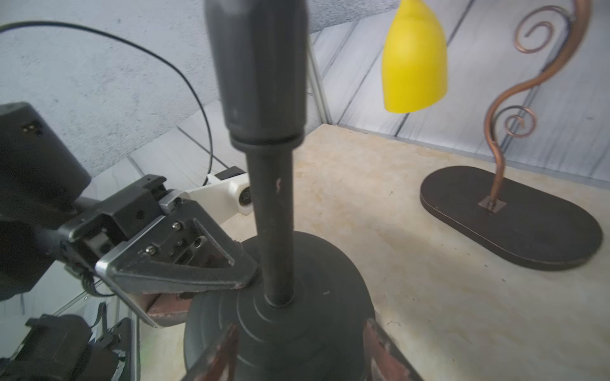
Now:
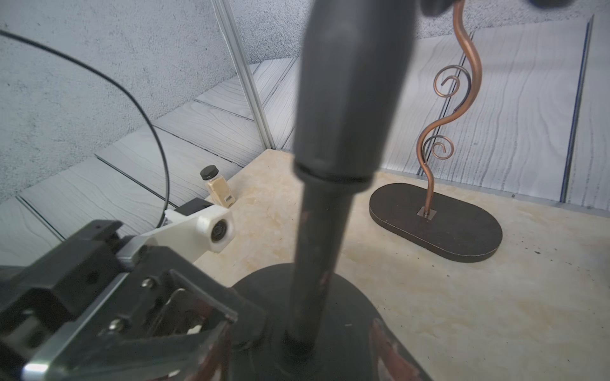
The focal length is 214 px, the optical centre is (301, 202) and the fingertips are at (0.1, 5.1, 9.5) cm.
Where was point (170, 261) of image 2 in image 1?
[195, 212]
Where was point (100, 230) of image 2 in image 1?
[149, 181]
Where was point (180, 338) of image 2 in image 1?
[189, 268]
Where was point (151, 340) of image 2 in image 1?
[169, 264]
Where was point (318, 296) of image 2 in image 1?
[281, 254]
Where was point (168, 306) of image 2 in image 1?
[199, 249]
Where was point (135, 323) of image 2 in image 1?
[163, 251]
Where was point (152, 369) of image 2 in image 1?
[167, 284]
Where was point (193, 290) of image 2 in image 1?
[208, 237]
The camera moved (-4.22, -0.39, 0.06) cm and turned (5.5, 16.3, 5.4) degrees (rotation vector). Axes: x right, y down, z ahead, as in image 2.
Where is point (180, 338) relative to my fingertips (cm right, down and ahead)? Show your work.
In image 1: (189, 268)
Lens distortion: small
Without the rotation = (189, 268) rotated by (-5.5, -16.3, -5.4) degrees = (98, 327)
Shift in x = 98 - 180 = -82 px
Pixels from centre = 98 - 301 = -203 px
Depth = (focal length * move right - pixels from centre * move ahead) / shift = (214 * (-4.22) - (-203) * 0.06) / (-82) = (-903.08 - (-12.18)) / (-82) = -890.9 / (-82) = 10.9 cm
Right of the camera: about -6.2 cm
Down from the camera: about 6.4 cm
Offset = (right, down, depth) - fingertips = (-6.2, 6.4, 10.9) - (0.1, 5.1, 9.5) = (-6.3, 1.3, 1.4) cm
Would closing now pinch that exact spot? no
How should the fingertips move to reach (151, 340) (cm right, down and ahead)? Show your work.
In image 1: (169, 264)
Lens distortion: small
Without the rotation = (169, 264) rotated by (-5.5, -16.3, -5.4) degrees = (65, 328)
Shift in x = 65 - 151 = -86 px
Pixels from centre = 65 - 301 = -236 px
Depth = (focal length * move right - pixels from centre * move ahead) / shift = (214 * (-4.22) - (-236) * 0.06) / (-86) = (-903.08 - (-14.16)) / (-86) = -888.92 / (-86) = 10.3 cm
Right of the camera: about -7.3 cm
Down from the camera: about 6.2 cm
Offset = (right, down, depth) - fingertips = (-7.3, 6.2, 10.3) - (0.1, 5.1, 9.5) = (-7.4, 1.1, 0.8) cm
Would closing now pinch that exact spot? no
